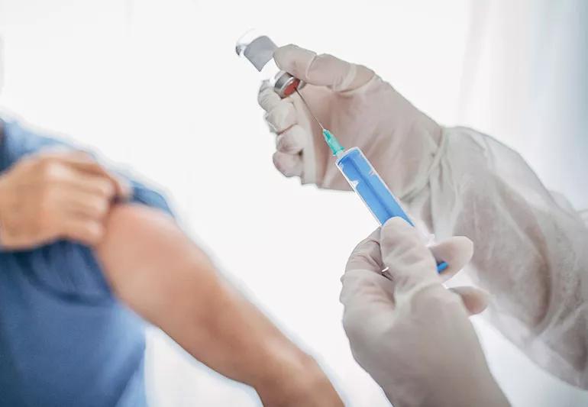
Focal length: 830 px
(1) Would you say the syringe or the spot at pixel 528,153 is farther from the camera?
Solution: the spot at pixel 528,153
(2) Ranking the spot at pixel 204,287 and the spot at pixel 434,8 by distance from the camera, which comes out farther?
Solution: The spot at pixel 434,8, by depth.
(3) the depth at the vaccine vial? A rough figure will do.
Solution: Its depth is about 20 inches.
(4) How far off is the spot at pixel 170,179 from whoever took this picture? A rough figure will do.
Solution: The depth is 21 inches.
(5) Estimate the real-world distance between the syringe at 366,181 and the vaccine vial at 266,62. A rough figure will do.
Solution: About 4 inches, straight-line.
